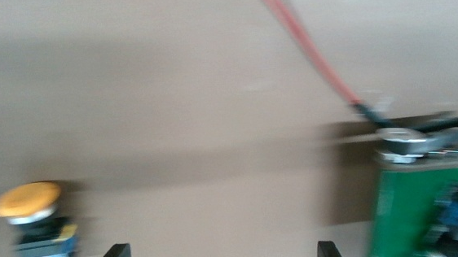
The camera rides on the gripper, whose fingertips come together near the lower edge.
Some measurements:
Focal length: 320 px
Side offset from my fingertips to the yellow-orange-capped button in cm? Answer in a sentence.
To be in line with the yellow-orange-capped button, the fingertips should slide 15.9 cm left.
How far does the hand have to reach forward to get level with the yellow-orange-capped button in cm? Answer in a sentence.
The approach-axis offset between the TCP and the yellow-orange-capped button is 8.1 cm.
